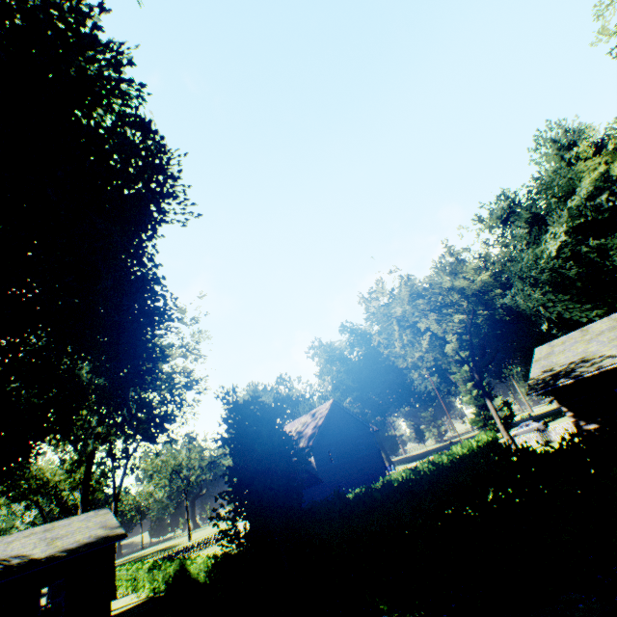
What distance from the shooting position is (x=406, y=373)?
73.7m

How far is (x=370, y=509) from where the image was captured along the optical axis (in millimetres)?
10766

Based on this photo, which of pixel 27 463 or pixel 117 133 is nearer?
pixel 117 133

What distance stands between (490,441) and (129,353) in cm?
3420

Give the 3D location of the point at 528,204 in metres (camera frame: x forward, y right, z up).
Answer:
(54.06, 38.60, 18.16)

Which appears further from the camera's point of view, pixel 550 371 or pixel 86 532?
pixel 86 532

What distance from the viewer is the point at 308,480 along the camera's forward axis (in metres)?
31.3

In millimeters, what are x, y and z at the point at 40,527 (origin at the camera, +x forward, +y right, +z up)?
(19906, -17262, -14152)

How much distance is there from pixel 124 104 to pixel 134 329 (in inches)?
389

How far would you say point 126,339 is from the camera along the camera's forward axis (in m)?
15.9

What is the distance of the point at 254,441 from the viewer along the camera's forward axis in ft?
44.7

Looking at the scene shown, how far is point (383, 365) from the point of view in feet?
249

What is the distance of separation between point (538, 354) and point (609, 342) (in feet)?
14.1

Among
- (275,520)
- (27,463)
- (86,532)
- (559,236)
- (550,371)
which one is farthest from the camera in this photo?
(559,236)

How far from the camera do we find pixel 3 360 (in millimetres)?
17234

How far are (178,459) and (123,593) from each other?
52259 millimetres

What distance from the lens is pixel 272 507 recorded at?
1177 centimetres

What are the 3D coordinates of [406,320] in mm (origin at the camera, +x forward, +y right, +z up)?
(34500, 10943, -1348)

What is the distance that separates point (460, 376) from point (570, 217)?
28.9 metres

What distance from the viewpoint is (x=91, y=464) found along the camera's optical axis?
28.9 m

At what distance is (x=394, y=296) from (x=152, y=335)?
2146 cm

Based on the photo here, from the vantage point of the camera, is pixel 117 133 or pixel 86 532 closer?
pixel 117 133

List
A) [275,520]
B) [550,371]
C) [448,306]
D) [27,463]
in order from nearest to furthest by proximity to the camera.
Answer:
[275,520], [550,371], [27,463], [448,306]
